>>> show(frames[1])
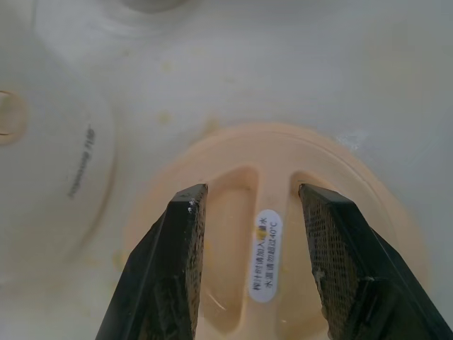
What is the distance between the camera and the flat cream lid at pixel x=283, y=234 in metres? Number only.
0.124
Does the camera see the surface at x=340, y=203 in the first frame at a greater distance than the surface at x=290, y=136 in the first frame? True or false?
false
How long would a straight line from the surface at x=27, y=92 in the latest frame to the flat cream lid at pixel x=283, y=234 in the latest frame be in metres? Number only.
0.121
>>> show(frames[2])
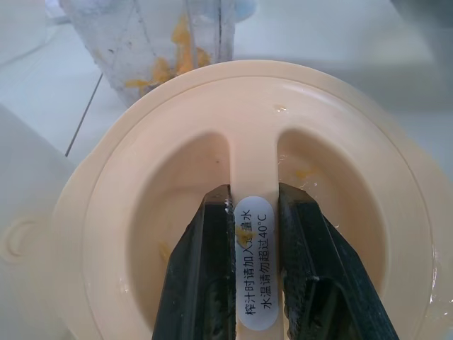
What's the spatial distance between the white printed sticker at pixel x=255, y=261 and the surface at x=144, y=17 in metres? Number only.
0.153
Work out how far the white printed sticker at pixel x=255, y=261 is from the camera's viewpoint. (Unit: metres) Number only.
0.082
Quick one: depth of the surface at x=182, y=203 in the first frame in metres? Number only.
0.081
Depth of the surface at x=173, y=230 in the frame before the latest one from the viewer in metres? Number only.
0.071
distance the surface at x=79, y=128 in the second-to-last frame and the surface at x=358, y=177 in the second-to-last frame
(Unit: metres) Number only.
0.140
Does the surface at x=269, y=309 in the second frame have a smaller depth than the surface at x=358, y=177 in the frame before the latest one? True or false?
true
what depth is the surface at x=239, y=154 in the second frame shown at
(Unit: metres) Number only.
0.097
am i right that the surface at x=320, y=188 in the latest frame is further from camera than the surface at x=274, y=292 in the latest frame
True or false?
true
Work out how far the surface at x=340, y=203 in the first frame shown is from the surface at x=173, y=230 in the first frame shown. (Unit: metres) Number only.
0.045
